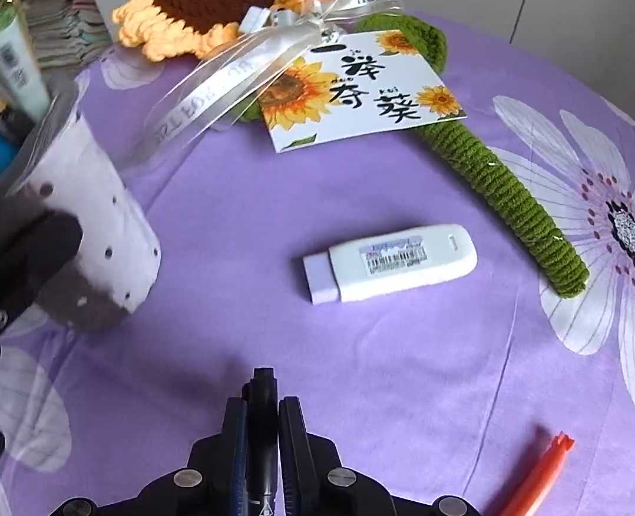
As for the counter near column 382, row 371 and the spot at pixel column 484, row 278, the farther away is the spot at pixel column 484, row 278.
As for the black marker near column 261, row 506 and the spot at pixel column 270, row 239, the farther away is the spot at pixel column 270, row 239.
As for the spot at pixel column 172, row 315 and the spot at pixel column 177, row 49, the farther away is the spot at pixel column 177, row 49.
As for the spot at pixel column 468, row 333 and the spot at pixel column 333, row 188, the farther away is the spot at pixel column 333, row 188.
The straight-line distance between the counter near column 382, row 371 and the black marker near column 261, row 506 is 7 cm.
